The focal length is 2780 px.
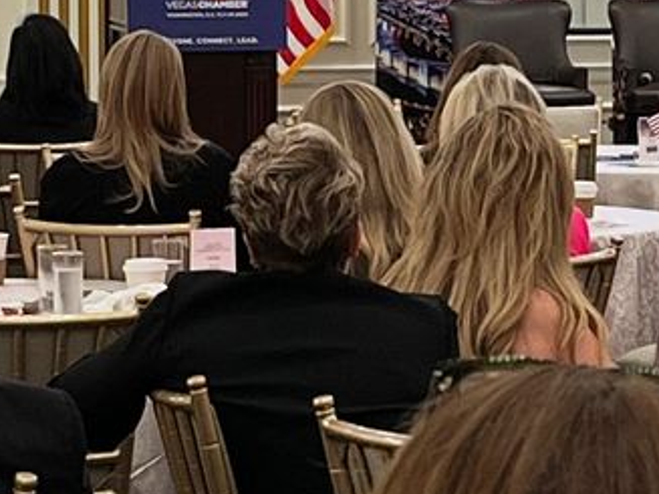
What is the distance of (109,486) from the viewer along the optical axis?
15.8 feet

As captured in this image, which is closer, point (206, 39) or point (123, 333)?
point (123, 333)

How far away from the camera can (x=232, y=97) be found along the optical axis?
1009 centimetres

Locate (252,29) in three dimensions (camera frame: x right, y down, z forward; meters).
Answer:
(-0.28, -0.79, 10.10)

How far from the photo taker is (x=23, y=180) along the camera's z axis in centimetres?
866

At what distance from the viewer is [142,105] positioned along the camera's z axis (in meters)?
7.16

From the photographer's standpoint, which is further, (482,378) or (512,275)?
(512,275)

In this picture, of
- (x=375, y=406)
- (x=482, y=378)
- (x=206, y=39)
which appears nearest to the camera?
(x=482, y=378)

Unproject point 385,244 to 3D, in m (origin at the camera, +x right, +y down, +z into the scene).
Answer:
(0.11, 0.00, 5.65)

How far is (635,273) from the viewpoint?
810 cm

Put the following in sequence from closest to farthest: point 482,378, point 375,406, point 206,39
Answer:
point 482,378, point 375,406, point 206,39

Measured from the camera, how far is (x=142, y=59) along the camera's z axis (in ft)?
23.4

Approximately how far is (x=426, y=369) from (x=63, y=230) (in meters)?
2.32

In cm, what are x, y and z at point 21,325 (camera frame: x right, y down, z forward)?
(-55, 14, 503)

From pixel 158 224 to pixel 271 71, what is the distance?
3.15 metres

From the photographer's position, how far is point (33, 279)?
673cm

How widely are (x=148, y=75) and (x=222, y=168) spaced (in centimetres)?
33

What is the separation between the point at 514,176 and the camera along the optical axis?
4738mm

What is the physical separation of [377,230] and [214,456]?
1315 millimetres

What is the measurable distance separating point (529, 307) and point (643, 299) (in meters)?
3.49

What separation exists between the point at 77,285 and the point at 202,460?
1521 mm

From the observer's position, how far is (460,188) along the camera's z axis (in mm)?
4761

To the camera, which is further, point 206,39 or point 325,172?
point 206,39
